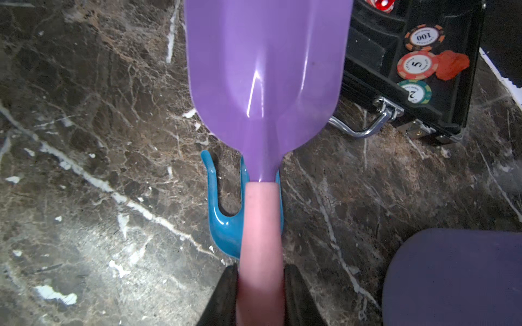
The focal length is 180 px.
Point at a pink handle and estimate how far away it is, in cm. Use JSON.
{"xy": [260, 302], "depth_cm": 7.4}
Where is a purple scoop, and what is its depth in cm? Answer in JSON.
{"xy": [265, 50], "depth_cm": 8.8}
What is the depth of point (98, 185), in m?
0.159
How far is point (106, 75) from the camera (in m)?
0.171
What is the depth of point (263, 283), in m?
0.076
